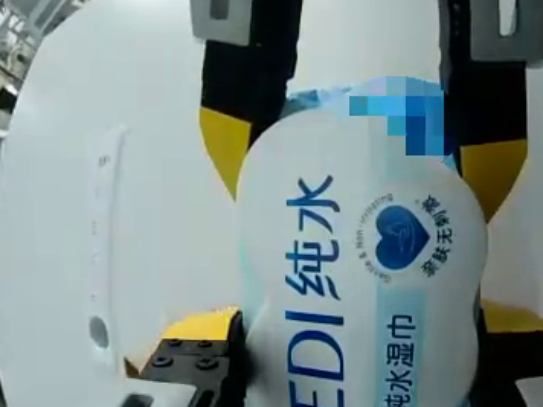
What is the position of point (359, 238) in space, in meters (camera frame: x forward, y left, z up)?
(0.083, -0.023, -0.009)

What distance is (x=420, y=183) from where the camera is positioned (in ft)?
0.259

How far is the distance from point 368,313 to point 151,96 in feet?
1.225

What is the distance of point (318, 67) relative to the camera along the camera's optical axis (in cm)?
27.9

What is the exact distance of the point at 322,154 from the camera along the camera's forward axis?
90mm

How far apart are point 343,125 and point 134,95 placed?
380mm

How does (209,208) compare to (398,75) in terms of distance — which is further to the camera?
(209,208)

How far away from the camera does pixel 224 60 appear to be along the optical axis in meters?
0.090

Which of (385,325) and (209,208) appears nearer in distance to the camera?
(385,325)

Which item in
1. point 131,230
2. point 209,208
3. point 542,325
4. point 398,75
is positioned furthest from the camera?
point 131,230

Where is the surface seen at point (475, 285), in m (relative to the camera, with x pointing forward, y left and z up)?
(0.073, -0.053, -0.024)

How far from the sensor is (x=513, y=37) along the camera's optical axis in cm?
5.4

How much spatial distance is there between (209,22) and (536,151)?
24.3cm

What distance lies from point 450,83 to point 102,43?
605 mm

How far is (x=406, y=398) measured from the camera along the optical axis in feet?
0.239

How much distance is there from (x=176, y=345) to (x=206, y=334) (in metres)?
0.011

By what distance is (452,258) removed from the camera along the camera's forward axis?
0.074 meters

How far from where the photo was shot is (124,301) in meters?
0.321

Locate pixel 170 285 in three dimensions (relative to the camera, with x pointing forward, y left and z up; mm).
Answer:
(297, 101, -79)

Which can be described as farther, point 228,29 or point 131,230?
point 131,230

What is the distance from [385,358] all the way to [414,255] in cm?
3.0

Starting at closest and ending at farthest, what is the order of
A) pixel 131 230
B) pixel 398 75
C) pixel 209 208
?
pixel 398 75
pixel 209 208
pixel 131 230

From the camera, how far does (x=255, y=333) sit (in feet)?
0.310
